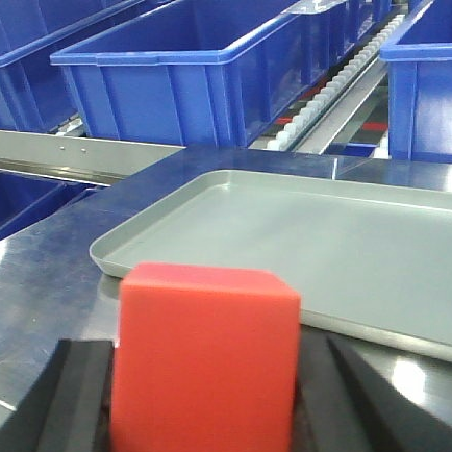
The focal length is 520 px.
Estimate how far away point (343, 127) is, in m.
0.735
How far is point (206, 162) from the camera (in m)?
0.681
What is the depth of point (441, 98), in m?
0.565
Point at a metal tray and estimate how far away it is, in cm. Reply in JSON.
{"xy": [420, 271], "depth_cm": 39.0}
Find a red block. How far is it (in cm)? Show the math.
Pixel: (207, 353)
Edge pixels: (115, 360), (295, 373)
Size in the image = √((295 - 115)² + (373 - 360)²) = 180 px
Physical size ≈ 3.4 cm
Depth = focal length × physical size / size in the image = 520 × 3.4 / 180 = 9.8 cm
